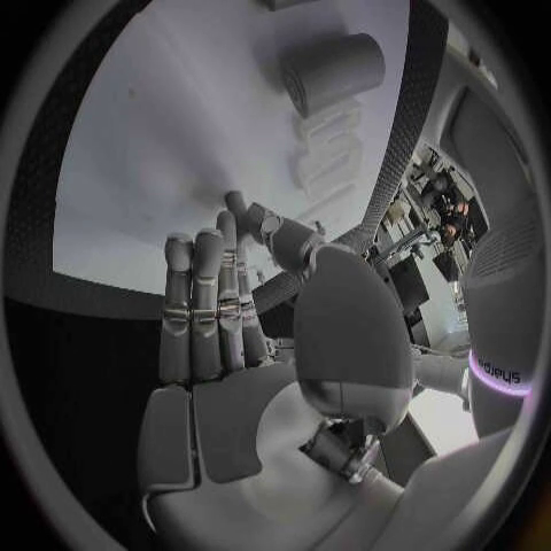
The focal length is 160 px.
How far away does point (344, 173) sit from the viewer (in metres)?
0.165

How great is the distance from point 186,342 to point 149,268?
0.138 m

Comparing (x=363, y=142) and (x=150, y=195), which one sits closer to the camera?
(x=150, y=195)

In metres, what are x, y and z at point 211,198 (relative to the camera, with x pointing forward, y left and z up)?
(0.123, 0.053, 0.053)

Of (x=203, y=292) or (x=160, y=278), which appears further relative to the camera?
(x=160, y=278)

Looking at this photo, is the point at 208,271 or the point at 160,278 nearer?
the point at 208,271

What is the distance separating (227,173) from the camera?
113 millimetres

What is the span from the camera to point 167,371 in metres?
0.065

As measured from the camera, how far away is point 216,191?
120mm

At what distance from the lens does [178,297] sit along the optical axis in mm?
78

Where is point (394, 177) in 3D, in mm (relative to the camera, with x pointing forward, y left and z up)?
(214, -227, 145)

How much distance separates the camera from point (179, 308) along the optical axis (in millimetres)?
77

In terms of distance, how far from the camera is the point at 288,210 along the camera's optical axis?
18.6 centimetres

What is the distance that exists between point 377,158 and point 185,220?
24.2cm

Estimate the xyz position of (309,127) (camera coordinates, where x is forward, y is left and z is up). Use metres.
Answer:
(0.105, -0.031, 0.098)

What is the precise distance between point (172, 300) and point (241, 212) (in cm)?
7.2

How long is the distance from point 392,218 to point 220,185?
1375mm

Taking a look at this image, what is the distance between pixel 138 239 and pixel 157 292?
0.124 metres

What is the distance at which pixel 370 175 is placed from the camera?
184 mm

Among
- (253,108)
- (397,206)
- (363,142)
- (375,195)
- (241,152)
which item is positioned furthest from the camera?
(397,206)

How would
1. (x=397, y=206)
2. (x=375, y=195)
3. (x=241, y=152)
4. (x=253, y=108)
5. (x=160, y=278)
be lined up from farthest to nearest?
(x=397, y=206) > (x=375, y=195) > (x=160, y=278) > (x=241, y=152) > (x=253, y=108)

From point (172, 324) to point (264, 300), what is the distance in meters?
0.489

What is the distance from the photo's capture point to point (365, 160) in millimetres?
155
